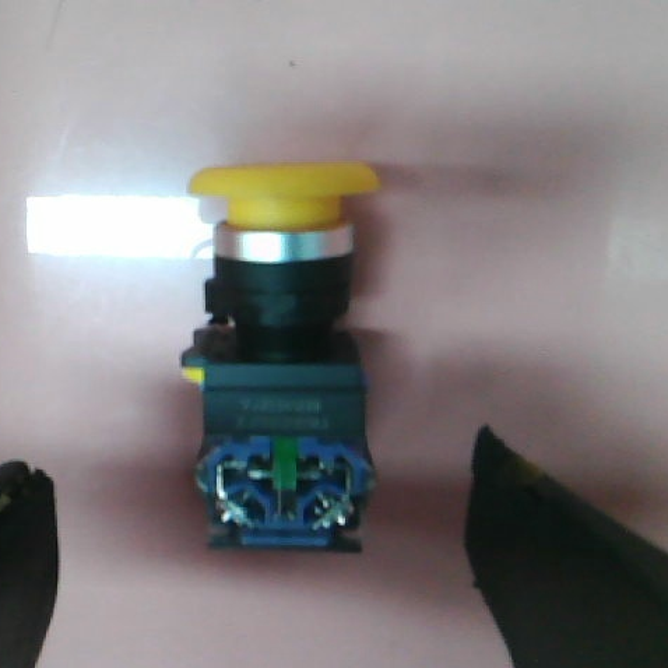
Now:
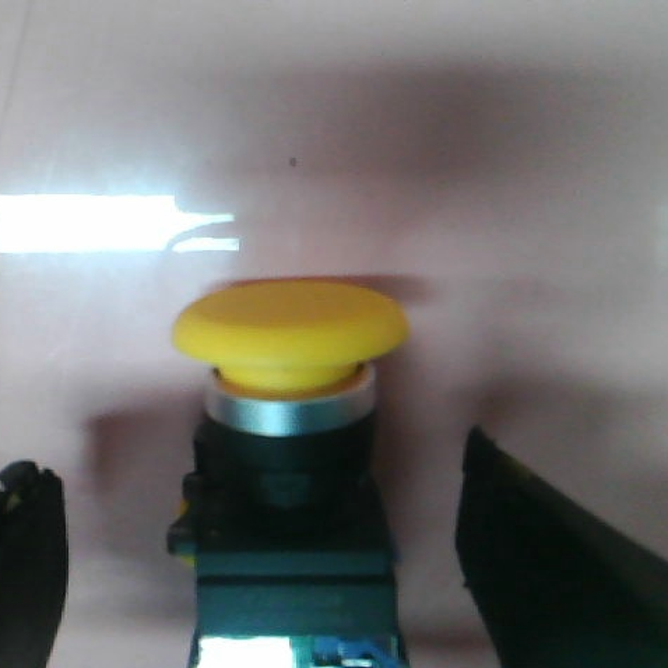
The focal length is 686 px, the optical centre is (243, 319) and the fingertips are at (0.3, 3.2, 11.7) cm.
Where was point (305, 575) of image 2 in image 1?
[291, 386]
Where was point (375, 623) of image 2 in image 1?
[347, 426]
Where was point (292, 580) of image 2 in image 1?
[281, 390]
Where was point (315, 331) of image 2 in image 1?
[302, 172]
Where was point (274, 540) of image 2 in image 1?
[266, 357]
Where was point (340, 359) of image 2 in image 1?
[322, 191]
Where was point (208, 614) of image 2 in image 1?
[212, 414]
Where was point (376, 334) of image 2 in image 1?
[353, 174]
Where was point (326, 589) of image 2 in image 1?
[308, 396]
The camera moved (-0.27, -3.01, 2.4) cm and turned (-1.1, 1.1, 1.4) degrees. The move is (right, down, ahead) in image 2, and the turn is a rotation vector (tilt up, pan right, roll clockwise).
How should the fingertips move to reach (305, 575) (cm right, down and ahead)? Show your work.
Match in image 1: (291, 386)
Lens distortion: small
With the camera's turn undone = (291, 386) rotated by (1.1, -1.1, -1.4) degrees = (279, 372)
Disparity in y = 372 - 575 = -203 px
Pixels from centre = 372 - 319 = 53 px
Depth = (focal length × move down - pixels from centre × move ahead) / disparity = (686 × (-3.01) - 53 × 2.4) / (-203) = (-2064.86 - 127.2) / (-203) = -2192.06 / (-203) = 10.8 cm
Right of the camera = (x - centre x) × depth / focal length = (305 - 243) × 10.8 / 686 = 1.0 cm
Down from the camera = (y - centre y) × depth / focal length = (575 - 319) × 10.8 / 686 = 4.0 cm
From the fingertips = (right, down, depth) - fingertips = (1.0, 4.0, 10.8) - (0.3, 3.2, 11.7) = (0.7, 0.8, -0.9) cm
Would the fingertips close on that exact spot? yes
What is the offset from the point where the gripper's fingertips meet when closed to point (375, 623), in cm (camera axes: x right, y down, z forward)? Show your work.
Match in image 1: (347, 426)
Lens distortion: small
With the camera's turn undone = (347, 426) rotated by (1.1, -1.1, -1.4) degrees = (336, 410)
Disparity in y = 410 - 623 = -213 px
Pixels from centre = 410 - 319 = 91 px
Depth = (focal length × move down - pixels from centre × move ahead) / disparity = (686 × (-3.01) - 91 × 2.4) / (-213) = (-2064.86 - 218.4) / (-213) = -2283.26 / (-213) = 10.7 cm
Right of the camera = (x - centre x) × depth / focal length = (375 - 243) × 10.7 / 686 = 2.1 cm
Down from the camera = (y - centre y) × depth / focal length = (623 - 319) × 10.7 / 686 = 4.7 cm
From the fingertips = (right, down, depth) - fingertips = (2.1, 4.7, 10.7) - (0.3, 3.2, 11.7) = (1.8, 1.5, -1.0) cm
Would the fingertips close on that exact spot? maybe
